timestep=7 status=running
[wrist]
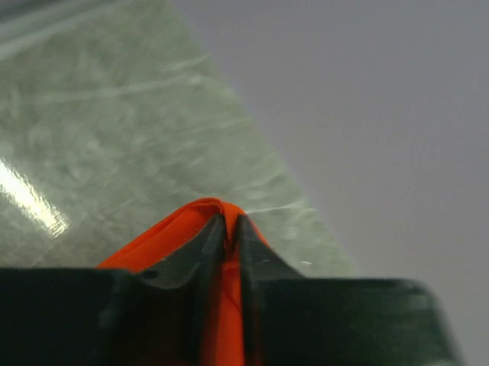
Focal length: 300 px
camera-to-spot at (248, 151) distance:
504 millimetres.
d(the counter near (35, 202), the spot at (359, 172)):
429 millimetres.
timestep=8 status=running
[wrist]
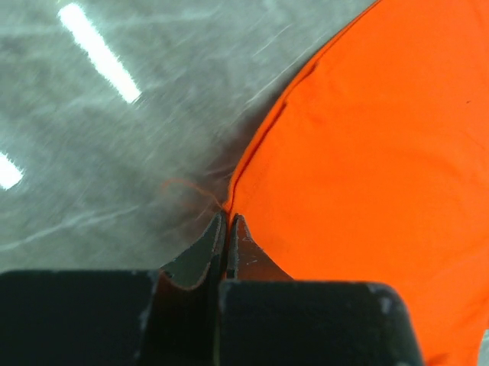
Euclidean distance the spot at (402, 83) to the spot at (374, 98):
32 millimetres.
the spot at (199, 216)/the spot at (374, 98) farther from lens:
The spot at (374, 98).
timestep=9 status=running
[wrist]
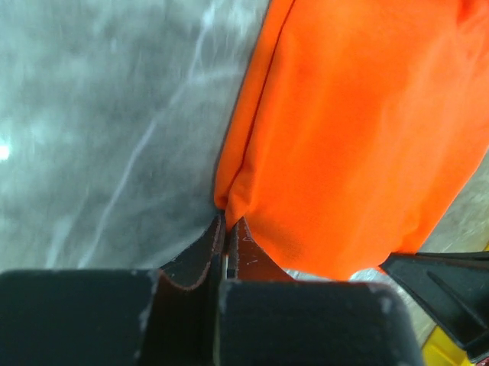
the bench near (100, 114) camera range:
105 millimetres.
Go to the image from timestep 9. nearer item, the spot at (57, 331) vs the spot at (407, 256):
The spot at (57, 331).
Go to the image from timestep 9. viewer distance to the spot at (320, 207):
152 millimetres.
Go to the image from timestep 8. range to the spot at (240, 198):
209 millimetres.
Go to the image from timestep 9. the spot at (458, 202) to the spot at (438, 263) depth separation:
85 millimetres.
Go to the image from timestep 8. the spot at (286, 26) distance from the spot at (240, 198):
128 millimetres.
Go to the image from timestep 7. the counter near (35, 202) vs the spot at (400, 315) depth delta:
288 millimetres.
